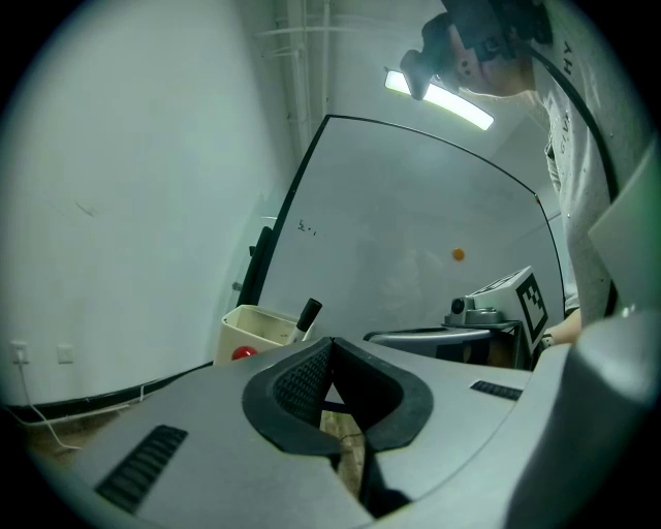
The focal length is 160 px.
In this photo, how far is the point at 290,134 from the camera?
1.979 metres

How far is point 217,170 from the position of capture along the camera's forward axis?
1.022 m

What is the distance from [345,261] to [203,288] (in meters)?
1.328

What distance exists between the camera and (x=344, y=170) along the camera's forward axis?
40.9 centimetres

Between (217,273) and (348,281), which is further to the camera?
(217,273)

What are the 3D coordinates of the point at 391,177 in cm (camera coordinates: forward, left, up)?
(40.6, -18.1, 25.4)

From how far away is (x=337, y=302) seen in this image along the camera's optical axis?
30.7cm

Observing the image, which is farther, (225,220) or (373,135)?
(225,220)

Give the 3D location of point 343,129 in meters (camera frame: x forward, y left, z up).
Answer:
(0.479, -0.050, 0.504)

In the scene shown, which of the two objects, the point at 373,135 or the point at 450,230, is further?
the point at 373,135

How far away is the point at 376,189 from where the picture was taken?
390 millimetres

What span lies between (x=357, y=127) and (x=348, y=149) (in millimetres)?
166

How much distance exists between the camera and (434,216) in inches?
14.57

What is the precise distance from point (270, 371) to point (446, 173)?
67.8cm

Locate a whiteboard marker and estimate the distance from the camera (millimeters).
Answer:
(309, 311), 196 millimeters

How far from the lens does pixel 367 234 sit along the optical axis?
351mm

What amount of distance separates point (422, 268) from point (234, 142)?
174.3cm

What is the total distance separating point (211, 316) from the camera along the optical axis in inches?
45.54
